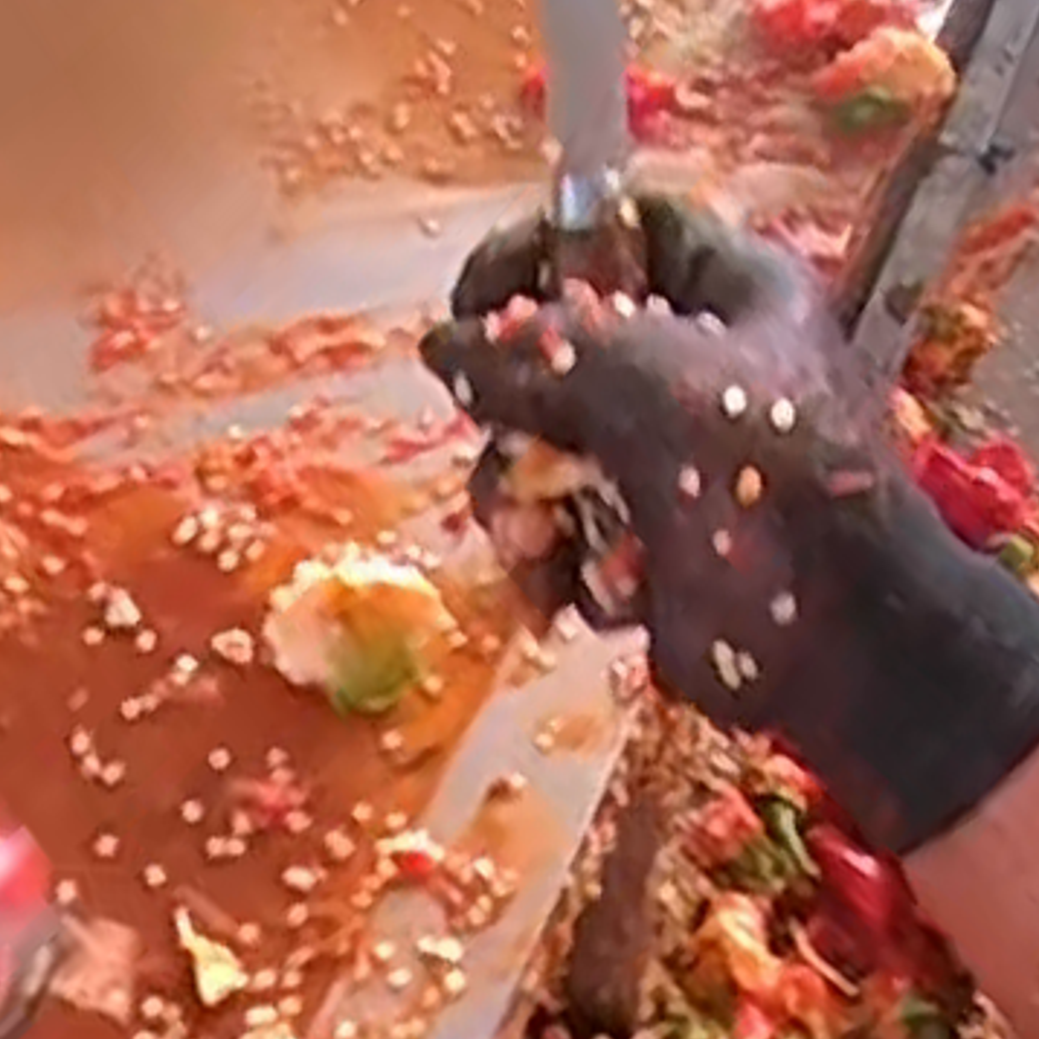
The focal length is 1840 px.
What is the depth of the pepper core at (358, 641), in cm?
49.4
